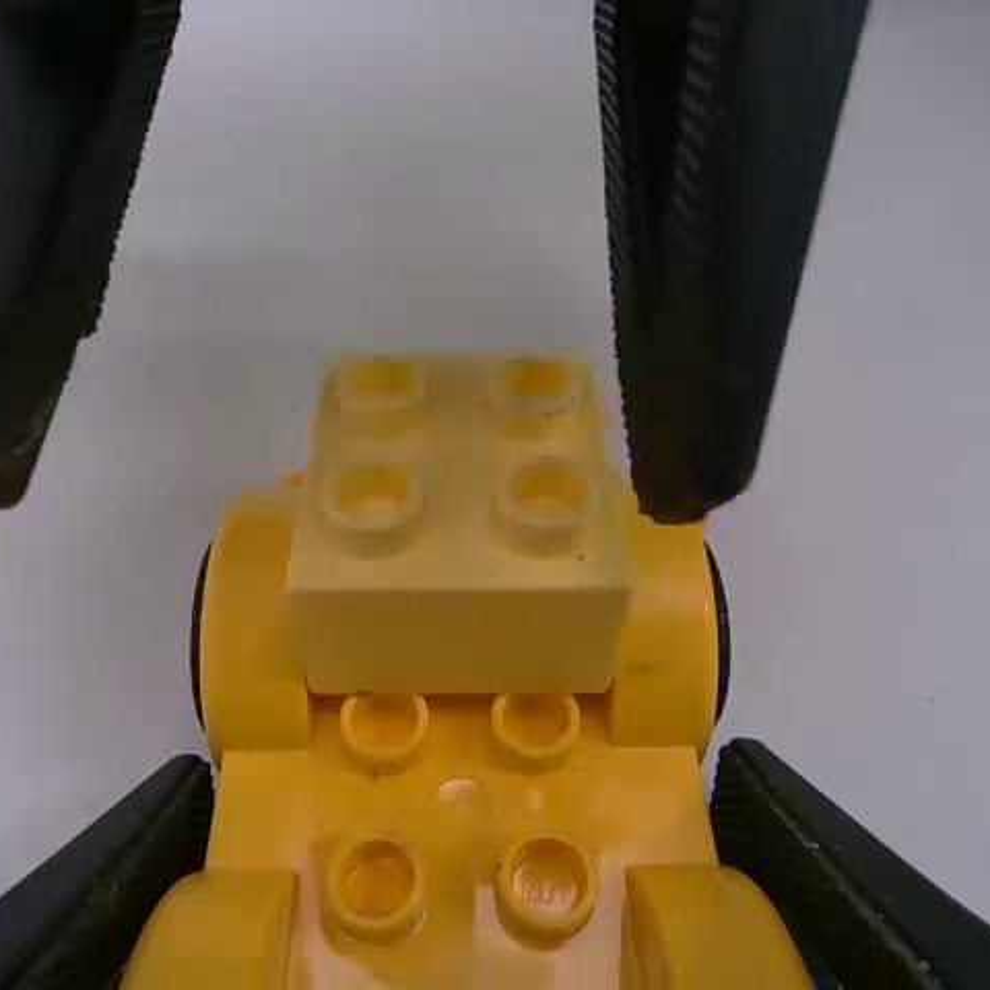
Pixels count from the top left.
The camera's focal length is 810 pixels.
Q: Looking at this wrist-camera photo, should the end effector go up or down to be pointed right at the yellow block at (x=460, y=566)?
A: up
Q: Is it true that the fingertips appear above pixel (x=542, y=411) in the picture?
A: no
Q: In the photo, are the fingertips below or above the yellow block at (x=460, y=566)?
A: below
